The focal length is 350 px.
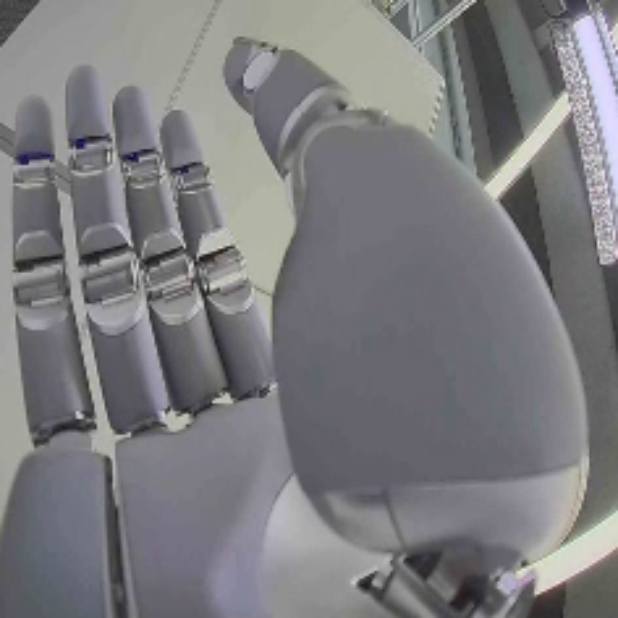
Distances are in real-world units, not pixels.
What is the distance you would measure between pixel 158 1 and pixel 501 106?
2538 millimetres

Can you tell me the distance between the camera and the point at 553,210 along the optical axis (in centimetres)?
208.1

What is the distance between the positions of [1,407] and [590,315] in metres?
2.98

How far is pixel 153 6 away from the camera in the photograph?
0.99 metres

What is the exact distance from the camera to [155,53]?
3.472 feet

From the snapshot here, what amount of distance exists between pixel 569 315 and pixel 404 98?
157.4 cm

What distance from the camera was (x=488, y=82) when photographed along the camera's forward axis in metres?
2.42

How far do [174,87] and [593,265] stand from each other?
2.45 m

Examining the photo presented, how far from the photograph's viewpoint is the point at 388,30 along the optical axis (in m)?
1.30

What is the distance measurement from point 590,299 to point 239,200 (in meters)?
2.13

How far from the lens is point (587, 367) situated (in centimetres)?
183.9

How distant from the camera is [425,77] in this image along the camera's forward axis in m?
1.47

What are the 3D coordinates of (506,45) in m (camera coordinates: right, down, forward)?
(1.685, -1.632, 2.308)

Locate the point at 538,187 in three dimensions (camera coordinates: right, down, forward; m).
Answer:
(1.653, -0.603, 2.181)

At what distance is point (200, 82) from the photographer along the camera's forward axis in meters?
1.17

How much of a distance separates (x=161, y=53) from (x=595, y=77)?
4.294ft

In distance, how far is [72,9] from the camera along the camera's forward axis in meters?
0.87

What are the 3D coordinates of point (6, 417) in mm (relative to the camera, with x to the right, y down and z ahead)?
(-1104, 406, 1058)
